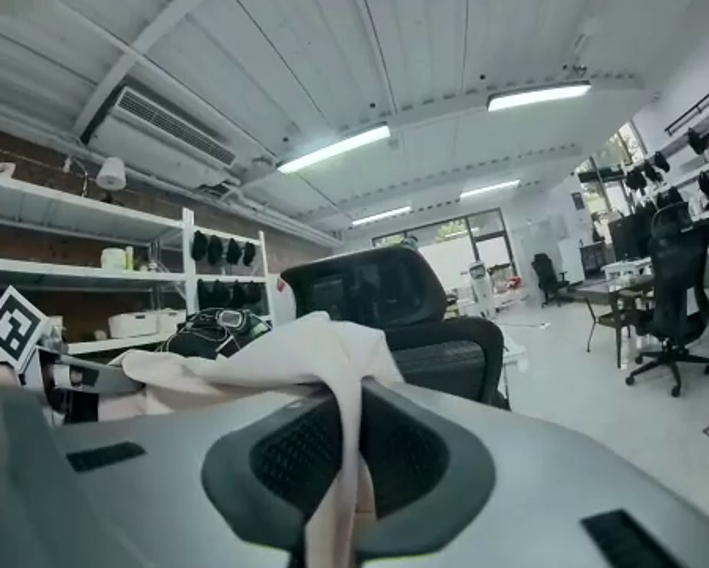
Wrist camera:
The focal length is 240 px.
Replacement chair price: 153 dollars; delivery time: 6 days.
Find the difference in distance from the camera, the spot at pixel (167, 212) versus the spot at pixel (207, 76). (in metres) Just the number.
0.88
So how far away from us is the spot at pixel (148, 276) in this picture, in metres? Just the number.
1.38
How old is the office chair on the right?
I can't tell its age from the photo.
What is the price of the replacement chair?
153 dollars.
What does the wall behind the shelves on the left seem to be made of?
Brick.
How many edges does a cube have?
12 edges.
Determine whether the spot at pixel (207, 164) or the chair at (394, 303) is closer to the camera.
chair at (394, 303)
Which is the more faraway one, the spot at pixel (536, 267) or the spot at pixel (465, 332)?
spot at pixel (536, 267)
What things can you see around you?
I can see a pale cloth, black office chairs, white shelves, desks, ceiling lights and windows.
